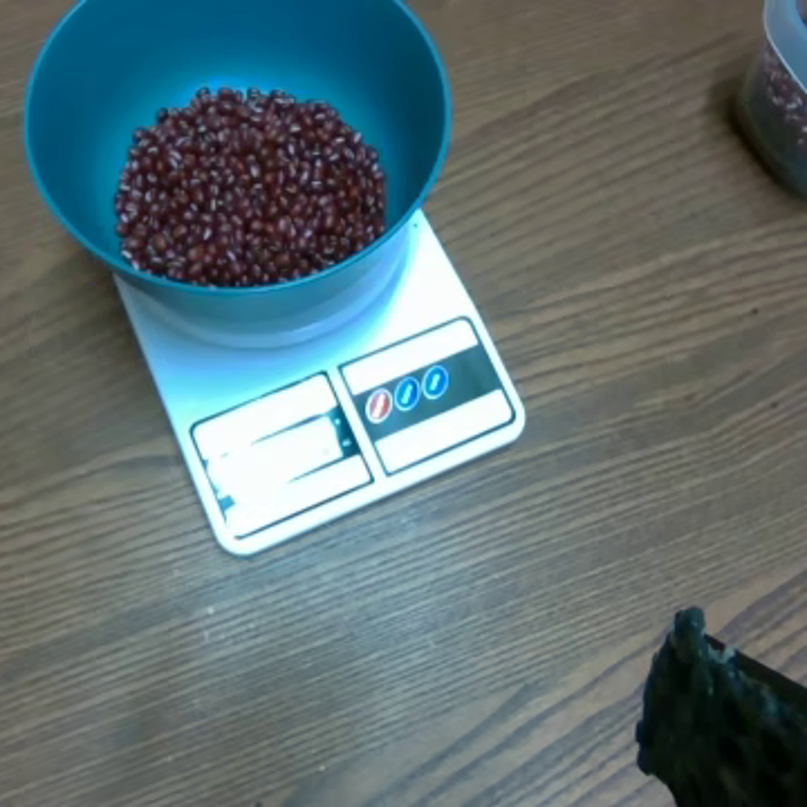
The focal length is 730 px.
Along the gripper's pointing direction, how far is the fingertip plane from the blue bowl @ 344,52, in millimeters? Number only.
Answer:
300
pointing line of jaws within 50 mm of the blue bowl @ 344,52
Answer yes or no.
Answer:
No.
Is the gripper's aim off the white scale @ 335,404 by no more than 40 mm? Answer yes or no.
Answer:
No.
